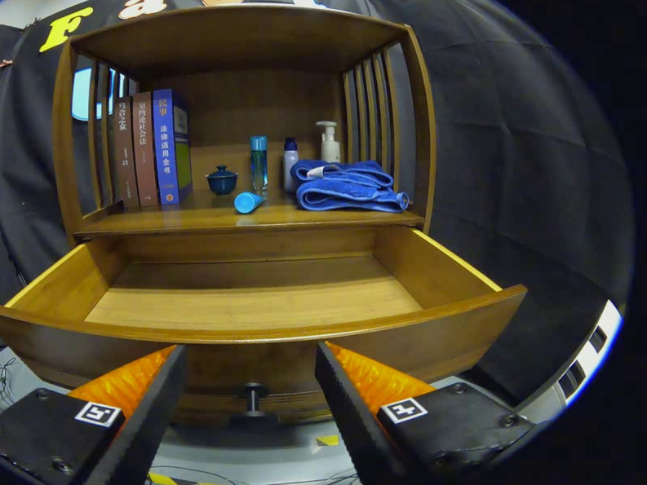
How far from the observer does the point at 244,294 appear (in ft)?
1.12

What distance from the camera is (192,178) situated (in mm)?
603

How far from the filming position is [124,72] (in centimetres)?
33.6

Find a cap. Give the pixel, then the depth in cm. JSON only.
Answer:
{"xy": [247, 200], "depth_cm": 37.1}

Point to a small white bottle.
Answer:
[290, 165]

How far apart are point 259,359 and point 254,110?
0.64m

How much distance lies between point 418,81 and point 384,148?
0.591 ft

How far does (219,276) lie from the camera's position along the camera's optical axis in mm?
379

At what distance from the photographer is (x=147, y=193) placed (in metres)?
0.43

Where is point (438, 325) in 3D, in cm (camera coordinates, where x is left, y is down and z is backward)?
(-8.4, 6.4, -16.7)

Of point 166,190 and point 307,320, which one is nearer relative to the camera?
point 307,320

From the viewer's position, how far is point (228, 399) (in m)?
0.15

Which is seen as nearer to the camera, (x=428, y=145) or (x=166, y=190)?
(x=428, y=145)

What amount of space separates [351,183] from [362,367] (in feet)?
1.08

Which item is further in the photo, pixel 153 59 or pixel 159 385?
pixel 153 59

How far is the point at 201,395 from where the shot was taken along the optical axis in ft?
0.46

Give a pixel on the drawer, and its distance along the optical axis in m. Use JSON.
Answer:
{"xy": [253, 310], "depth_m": 0.313}

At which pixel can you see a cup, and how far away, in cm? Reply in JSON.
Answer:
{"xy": [221, 178], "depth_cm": 50.1}

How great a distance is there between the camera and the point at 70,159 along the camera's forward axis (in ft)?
0.74

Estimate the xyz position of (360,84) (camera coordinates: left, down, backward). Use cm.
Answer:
(-11.1, -39.8, -49.8)

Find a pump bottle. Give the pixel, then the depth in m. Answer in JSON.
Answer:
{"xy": [328, 143], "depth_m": 0.565}

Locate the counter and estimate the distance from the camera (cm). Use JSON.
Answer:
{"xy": [213, 221], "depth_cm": 33.5}

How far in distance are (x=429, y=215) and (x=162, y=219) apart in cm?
39.8
